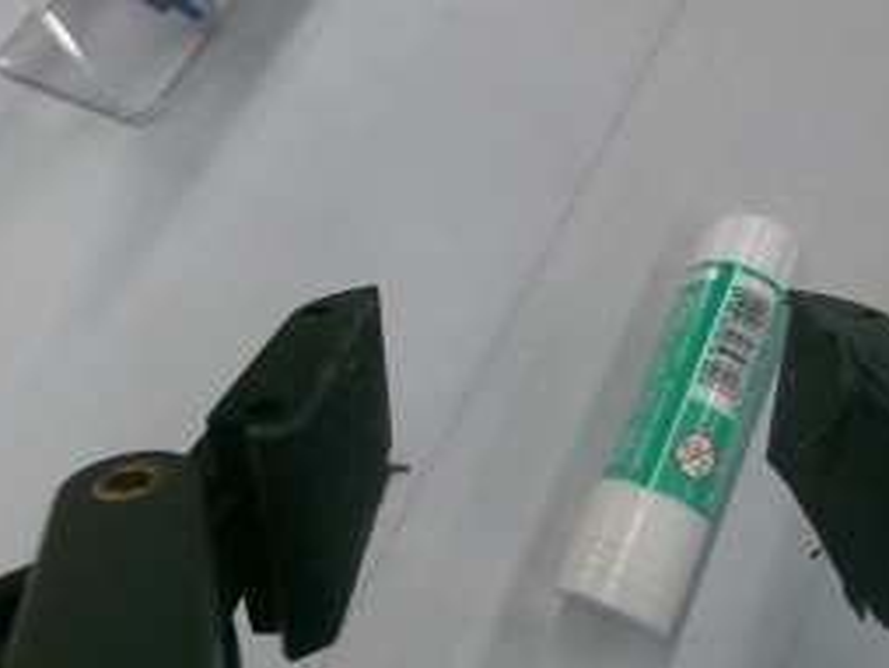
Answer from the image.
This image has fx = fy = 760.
Question: Any idea how wide the glue stick at pixel (628, 568) is?
a) 0.026 meters
b) 0.015 meters
Answer: a

Question: Depth to the glue stick at pixel (628, 568), please.
a) 0.224 meters
b) 0.336 meters
c) 0.100 meters
d) 0.150 meters
Answer: d

